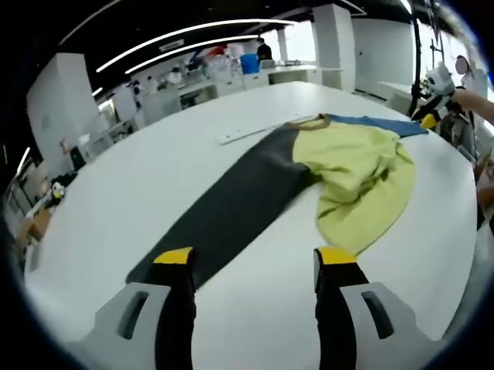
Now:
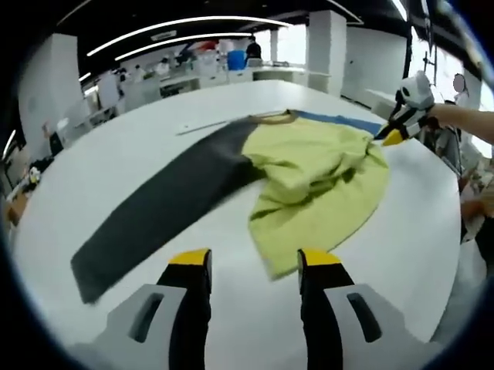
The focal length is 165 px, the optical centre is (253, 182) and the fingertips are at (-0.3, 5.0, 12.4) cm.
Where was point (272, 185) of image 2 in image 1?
[330, 188]
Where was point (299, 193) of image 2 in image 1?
[354, 193]
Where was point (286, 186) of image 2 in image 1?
[345, 188]
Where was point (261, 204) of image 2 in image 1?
[322, 205]
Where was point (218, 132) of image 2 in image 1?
[264, 141]
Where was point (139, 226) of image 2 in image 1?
[208, 237]
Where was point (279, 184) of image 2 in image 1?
[338, 187]
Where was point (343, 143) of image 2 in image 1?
[376, 145]
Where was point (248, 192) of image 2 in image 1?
[309, 195]
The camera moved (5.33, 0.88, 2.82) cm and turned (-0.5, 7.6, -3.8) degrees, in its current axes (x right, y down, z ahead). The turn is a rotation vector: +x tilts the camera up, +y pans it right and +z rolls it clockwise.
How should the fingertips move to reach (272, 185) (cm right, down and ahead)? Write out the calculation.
Same point in image 1: (330, 188)
Lens distortion: too large to triangulate
Depth by eye: about 18.2 cm
Right of the camera = (x - centre x) * depth / focal length = (272 - 253) * 18.2 / 165 = 2.1 cm
Down from the camera = (y - centre y) * depth / focal length = (185 - 182) * 18.2 / 165 = 0.3 cm
From the fingertips = (right, down, depth) - fingertips = (2.1, 0.3, 18.2) - (-0.3, 5.0, 12.4) = (2.4, -4.7, 5.8) cm
Is that point where the fingertips would close? no
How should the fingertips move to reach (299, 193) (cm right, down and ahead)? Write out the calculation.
Same point in image 1: (354, 193)
Lens distortion: too large to triangulate
Depth by eye: about 16.8 cm
Right of the camera = (x - centre x) * depth / focal length = (299 - 253) * 16.8 / 165 = 4.7 cm
Down from the camera = (y - centre y) * depth / focal length = (193 - 182) * 16.8 / 165 = 1.1 cm
From the fingertips = (right, down, depth) - fingertips = (4.7, 1.1, 16.8) - (-0.3, 5.0, 12.4) = (5.0, -3.9, 4.4) cm
Is that point where the fingertips would close? no
